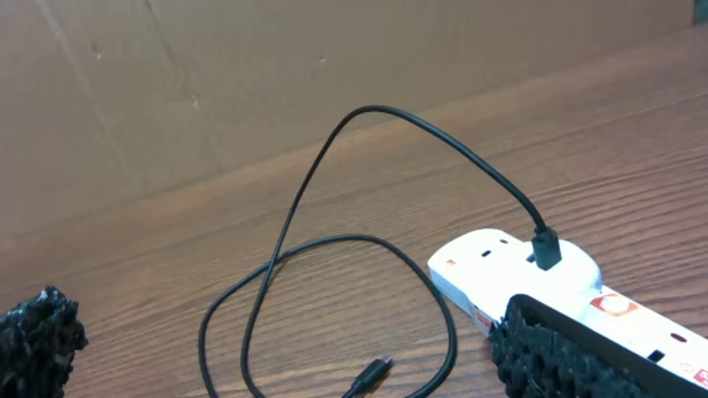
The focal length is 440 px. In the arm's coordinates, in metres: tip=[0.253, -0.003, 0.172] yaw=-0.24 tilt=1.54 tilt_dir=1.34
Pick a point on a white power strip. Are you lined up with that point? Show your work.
White power strip: pixel (482, 269)
Going straight down, the gripper lands: below the image
Error right in the image ≈ 0.078 m
Error up in the image ≈ 0.157 m
Image right, in the arm's axes = (cos(yaw), sin(yaw)) = (cos(-0.24), sin(-0.24)) = (0.971, -0.238)
Image up, in the arm's axes = (-sin(yaw), cos(yaw)) = (0.238, 0.971)
Move = error right * image right + error up * image up = 0.078 * (0.971, -0.238) + 0.157 * (0.238, 0.971) = (0.113, 0.134) m
Goal = tip + move = (0.253, -0.003) + (0.113, 0.134) = (0.366, 0.131) m
Length of the move = sqrt(0.113^2 + 0.134^2) = 0.175 m
Lined up (within 0.02 m)? 0.175 >= 0.02, so no
